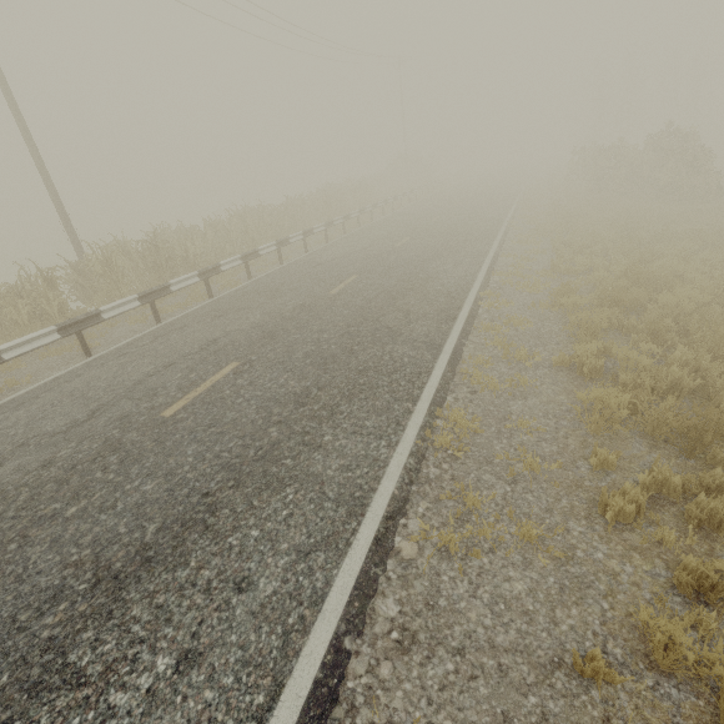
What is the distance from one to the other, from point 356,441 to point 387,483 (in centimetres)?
85

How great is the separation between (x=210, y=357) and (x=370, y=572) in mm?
5525

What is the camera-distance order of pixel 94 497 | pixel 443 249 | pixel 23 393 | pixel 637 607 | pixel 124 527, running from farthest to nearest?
pixel 443 249 → pixel 23 393 → pixel 94 497 → pixel 124 527 → pixel 637 607

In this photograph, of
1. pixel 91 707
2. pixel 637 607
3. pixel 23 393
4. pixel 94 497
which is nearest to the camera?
pixel 91 707

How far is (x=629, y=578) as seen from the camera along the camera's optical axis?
3.43 meters

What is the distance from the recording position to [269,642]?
3.11m

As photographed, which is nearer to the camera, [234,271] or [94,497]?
[94,497]

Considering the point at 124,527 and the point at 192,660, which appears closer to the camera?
the point at 192,660

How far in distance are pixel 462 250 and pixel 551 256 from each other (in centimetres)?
295

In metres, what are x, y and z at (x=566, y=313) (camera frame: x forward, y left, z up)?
(8.83, -4.58, 1.08)

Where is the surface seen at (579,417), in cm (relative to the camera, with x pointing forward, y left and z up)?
(551, -307, -78)

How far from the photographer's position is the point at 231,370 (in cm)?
722

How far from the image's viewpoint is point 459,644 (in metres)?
3.11

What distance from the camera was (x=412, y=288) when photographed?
10.7 m

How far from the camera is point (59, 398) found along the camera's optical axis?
7002mm

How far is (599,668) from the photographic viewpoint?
9.02 ft

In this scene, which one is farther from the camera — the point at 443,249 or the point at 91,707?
the point at 443,249

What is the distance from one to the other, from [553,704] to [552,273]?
34.8ft

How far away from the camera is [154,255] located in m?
13.0

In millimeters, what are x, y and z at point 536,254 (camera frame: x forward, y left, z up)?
(13666, -6016, 3719)

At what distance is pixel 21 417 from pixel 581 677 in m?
8.10

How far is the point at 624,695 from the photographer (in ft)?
8.88
